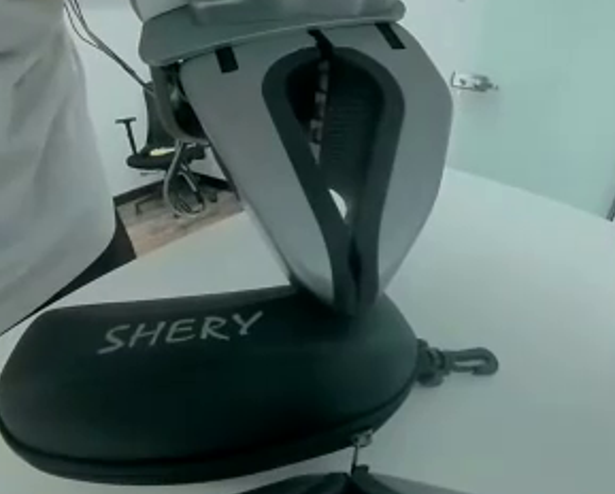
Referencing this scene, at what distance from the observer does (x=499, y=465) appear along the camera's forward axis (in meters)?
0.116

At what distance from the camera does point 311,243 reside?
0.086 meters

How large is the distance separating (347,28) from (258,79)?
4.7 cm

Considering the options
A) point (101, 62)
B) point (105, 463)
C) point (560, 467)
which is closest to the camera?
point (105, 463)

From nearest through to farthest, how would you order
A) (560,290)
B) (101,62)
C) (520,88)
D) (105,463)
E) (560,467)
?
(105,463) → (560,467) → (560,290) → (520,88) → (101,62)

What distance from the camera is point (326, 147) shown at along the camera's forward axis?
141 mm

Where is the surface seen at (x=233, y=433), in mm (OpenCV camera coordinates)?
(-21, 49, 77)

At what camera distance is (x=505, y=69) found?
130.7 centimetres

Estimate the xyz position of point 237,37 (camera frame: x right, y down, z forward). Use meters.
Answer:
(-0.026, -0.075, 0.109)

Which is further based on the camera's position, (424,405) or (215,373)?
(424,405)

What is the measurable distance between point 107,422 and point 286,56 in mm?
128

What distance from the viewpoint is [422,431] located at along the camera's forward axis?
13.9 cm

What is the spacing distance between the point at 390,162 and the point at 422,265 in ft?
0.667

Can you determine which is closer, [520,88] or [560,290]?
[560,290]

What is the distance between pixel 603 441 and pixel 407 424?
116mm

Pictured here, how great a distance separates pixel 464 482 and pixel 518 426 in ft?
0.157

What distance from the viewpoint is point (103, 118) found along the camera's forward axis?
239.1 cm

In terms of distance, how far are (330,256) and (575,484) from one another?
0.162 m

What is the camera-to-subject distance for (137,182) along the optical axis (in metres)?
2.699

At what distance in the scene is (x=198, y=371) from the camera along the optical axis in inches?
3.27

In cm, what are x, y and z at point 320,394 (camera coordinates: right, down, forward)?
(0.3, 4.1, 8.3)

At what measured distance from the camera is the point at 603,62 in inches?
39.58

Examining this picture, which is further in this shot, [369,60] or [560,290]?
[560,290]
